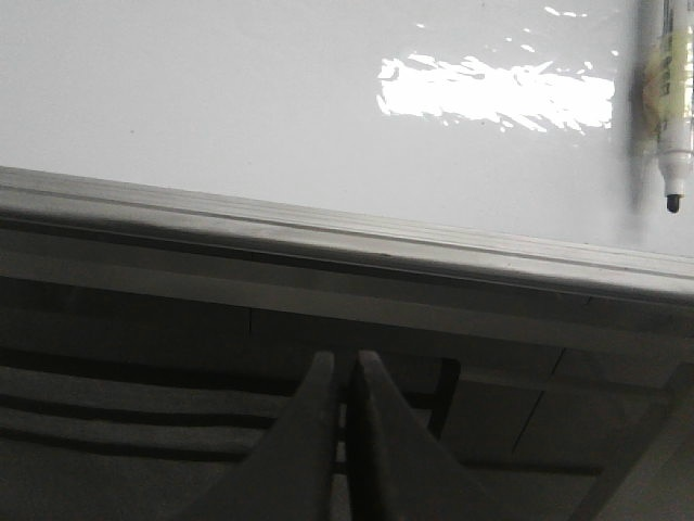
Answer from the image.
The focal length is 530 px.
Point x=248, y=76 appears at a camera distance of 25.4 cm.
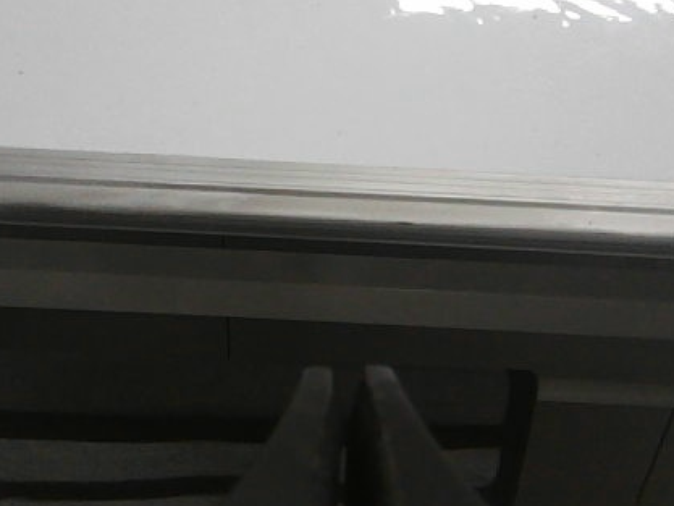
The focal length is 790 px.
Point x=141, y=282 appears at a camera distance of 26.7 cm.
